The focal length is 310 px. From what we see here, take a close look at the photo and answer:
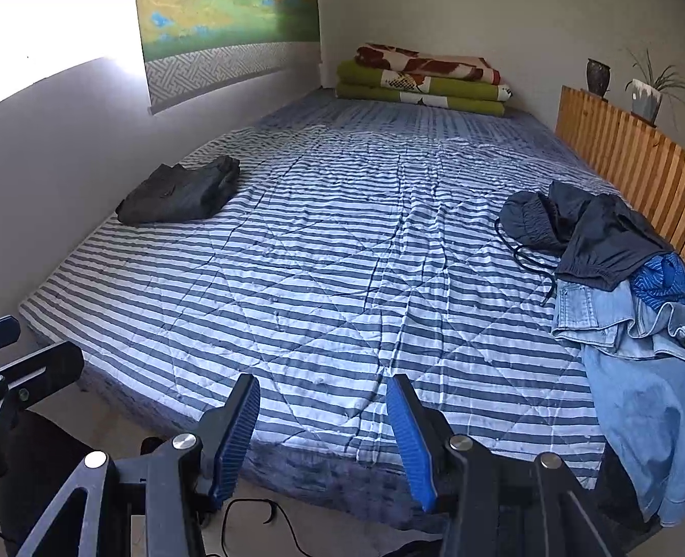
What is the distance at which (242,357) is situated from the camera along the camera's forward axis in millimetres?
320

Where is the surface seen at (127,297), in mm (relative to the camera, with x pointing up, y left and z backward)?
(-26, 334, -410)

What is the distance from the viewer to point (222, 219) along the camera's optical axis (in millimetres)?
549

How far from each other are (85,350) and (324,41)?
2248mm

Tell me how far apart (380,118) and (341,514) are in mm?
1322

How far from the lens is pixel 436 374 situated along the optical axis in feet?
0.970

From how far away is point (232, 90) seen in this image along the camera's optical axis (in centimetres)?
105.2

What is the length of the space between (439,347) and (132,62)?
96.5cm

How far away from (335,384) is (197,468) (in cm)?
23.5

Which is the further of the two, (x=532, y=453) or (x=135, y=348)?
(x=135, y=348)

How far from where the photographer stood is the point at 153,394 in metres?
0.288

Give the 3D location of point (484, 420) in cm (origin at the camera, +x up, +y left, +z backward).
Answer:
(-13.2, -13.8, -25.7)

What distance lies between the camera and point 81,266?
49.1cm

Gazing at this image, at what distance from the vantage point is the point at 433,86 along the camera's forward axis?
139.8 cm

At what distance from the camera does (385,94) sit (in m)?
1.506

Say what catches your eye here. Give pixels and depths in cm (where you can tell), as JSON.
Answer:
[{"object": "wooden slatted rail", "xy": [647, 176]}, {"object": "striped bed", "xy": [331, 273], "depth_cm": 41.8}]

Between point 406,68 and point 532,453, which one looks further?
point 406,68

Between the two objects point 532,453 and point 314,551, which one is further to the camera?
point 314,551
